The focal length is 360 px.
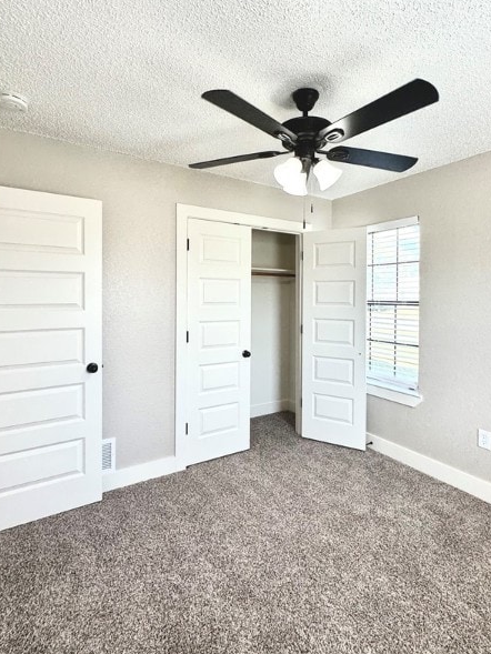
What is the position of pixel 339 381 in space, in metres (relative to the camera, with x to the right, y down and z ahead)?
(0.93, 0.51, 3.58)

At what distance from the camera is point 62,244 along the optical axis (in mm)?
2470

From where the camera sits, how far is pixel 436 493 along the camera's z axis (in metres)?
2.81

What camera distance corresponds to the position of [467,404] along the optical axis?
2.82 metres

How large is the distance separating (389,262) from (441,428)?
1535 mm

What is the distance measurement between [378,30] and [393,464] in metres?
3.17

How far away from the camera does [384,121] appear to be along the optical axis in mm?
1400

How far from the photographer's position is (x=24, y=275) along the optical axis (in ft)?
7.76

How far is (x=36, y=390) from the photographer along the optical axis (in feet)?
8.15

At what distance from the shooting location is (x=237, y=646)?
1639 millimetres

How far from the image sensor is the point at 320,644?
1.64 meters

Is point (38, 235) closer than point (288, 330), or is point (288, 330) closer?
point (38, 235)

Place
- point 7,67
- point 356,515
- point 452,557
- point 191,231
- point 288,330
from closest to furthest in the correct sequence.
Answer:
1. point 7,67
2. point 452,557
3. point 356,515
4. point 191,231
5. point 288,330

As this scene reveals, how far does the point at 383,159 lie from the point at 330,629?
2.25 meters

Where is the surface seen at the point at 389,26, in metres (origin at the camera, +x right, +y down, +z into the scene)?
(0.59, -1.24, 1.35)

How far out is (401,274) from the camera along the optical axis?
331 cm

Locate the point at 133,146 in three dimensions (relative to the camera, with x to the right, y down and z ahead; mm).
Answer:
(-832, -1365, 2591)

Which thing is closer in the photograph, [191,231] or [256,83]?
[256,83]

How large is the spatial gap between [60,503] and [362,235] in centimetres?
325

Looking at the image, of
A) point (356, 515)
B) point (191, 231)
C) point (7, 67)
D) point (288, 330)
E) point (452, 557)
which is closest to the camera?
point (7, 67)

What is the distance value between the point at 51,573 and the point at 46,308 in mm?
1527

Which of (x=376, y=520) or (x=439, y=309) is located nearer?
(x=376, y=520)

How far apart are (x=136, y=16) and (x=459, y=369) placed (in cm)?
306
